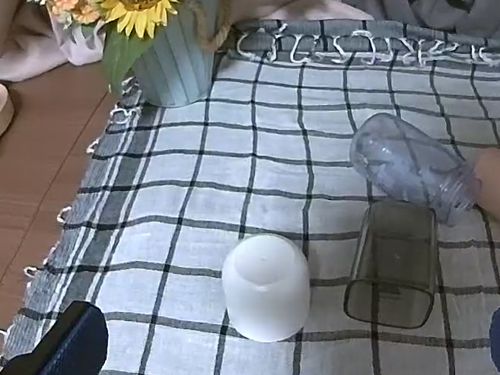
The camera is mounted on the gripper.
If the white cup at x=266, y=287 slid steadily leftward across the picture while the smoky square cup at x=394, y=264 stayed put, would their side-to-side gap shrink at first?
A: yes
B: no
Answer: B: no
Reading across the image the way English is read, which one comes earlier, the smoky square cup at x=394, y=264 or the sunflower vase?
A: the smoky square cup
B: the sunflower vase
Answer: B: the sunflower vase
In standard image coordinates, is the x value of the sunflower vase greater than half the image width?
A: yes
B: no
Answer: B: no
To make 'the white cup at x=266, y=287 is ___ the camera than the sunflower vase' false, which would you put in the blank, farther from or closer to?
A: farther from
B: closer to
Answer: A: farther from
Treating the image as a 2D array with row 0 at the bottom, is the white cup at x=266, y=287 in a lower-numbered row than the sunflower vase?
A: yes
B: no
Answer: A: yes
